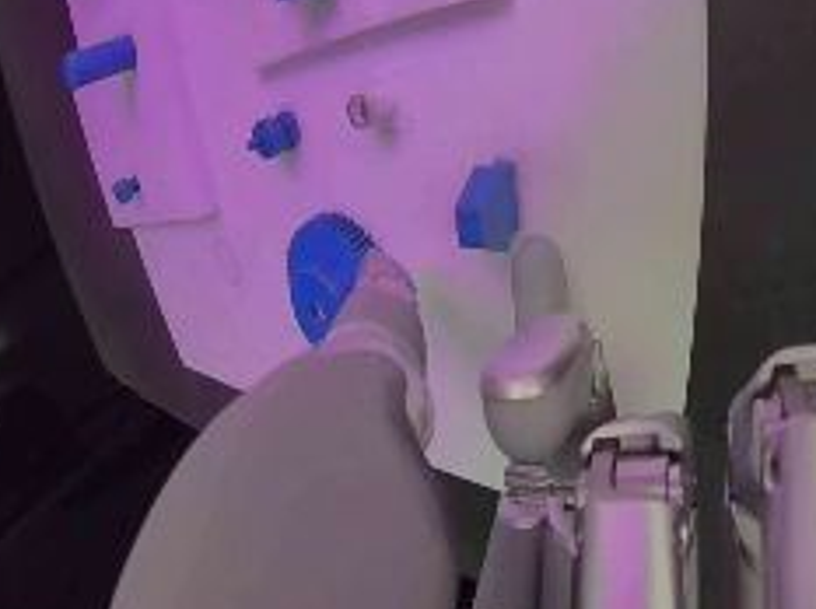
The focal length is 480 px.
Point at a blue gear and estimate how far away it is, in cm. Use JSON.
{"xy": [327, 250], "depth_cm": 18.7}
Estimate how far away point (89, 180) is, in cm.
31.8
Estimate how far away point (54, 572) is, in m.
0.593
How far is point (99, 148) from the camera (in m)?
0.257
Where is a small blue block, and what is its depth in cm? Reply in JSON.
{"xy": [485, 215], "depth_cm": 13.1}
